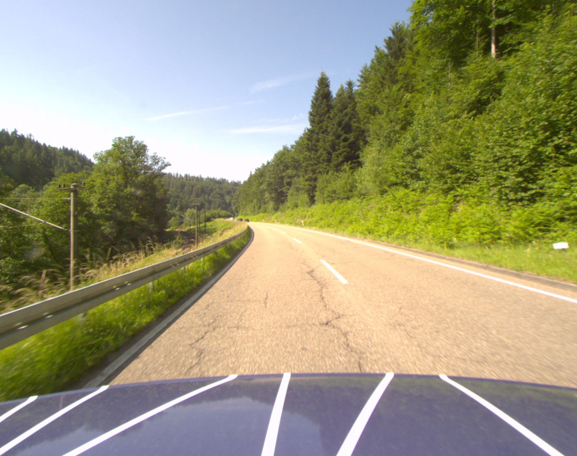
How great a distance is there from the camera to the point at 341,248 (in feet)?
53.3

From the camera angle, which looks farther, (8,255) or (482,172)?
(8,255)

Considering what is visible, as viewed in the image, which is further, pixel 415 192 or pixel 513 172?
pixel 415 192

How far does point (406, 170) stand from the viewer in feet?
71.8

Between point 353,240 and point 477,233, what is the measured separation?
952cm

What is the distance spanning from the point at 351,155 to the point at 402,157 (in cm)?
2755

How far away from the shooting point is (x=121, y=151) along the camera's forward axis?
73972 millimetres

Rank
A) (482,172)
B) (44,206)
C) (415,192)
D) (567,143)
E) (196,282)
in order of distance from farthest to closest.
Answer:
(44,206)
(415,192)
(482,172)
(567,143)
(196,282)

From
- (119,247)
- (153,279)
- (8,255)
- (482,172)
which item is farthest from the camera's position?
(119,247)

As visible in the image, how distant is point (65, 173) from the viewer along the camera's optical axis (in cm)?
6977

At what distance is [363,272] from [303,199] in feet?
181

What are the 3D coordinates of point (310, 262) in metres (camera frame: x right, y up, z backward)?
(0.83, -1.30, -11.59)

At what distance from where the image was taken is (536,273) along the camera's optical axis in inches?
266

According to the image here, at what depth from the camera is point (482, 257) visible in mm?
9094

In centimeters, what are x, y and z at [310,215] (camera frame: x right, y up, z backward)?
(329, 189, -4579)

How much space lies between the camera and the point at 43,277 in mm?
33939

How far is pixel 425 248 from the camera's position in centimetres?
1183

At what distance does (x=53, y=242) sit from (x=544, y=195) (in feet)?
169

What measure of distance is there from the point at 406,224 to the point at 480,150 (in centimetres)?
551

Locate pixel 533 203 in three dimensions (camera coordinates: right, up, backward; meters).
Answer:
(9.36, 0.93, -11.59)

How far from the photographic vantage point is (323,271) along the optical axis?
9.40 metres

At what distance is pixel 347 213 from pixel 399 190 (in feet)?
14.9
